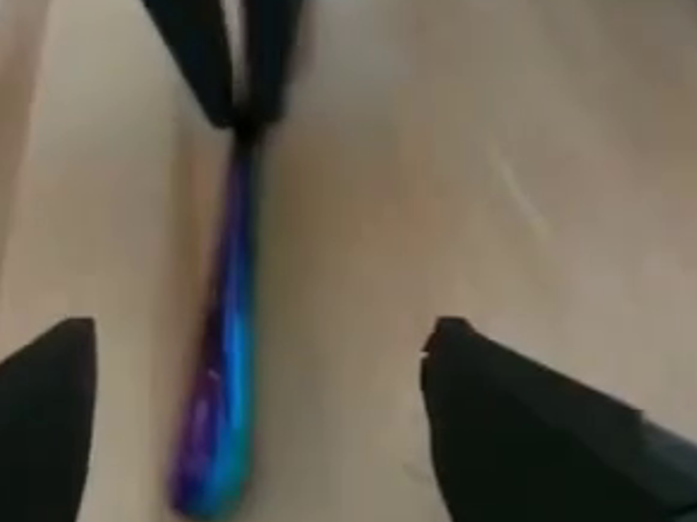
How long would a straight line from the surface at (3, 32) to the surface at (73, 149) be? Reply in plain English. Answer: Going straight from the surface at (3, 32) to the surface at (73, 149) covers 0.072 m.
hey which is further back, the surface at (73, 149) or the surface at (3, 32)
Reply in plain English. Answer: Comparing the surface at (3, 32) and the surface at (73, 149), the more distant object is the surface at (3, 32).
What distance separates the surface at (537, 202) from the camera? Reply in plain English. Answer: The surface at (537, 202) appears at a camera distance of 0.173 m.
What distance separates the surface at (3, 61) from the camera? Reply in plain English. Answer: The distance from the camera to the surface at (3, 61) is 0.228 m.
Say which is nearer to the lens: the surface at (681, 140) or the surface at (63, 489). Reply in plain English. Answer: In this photo, of the surface at (681, 140) and the surface at (63, 489), the one closer to the camera is the surface at (63, 489).
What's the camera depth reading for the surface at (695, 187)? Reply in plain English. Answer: Along the camera's viewing axis, the surface at (695, 187) is 0.171 m out.
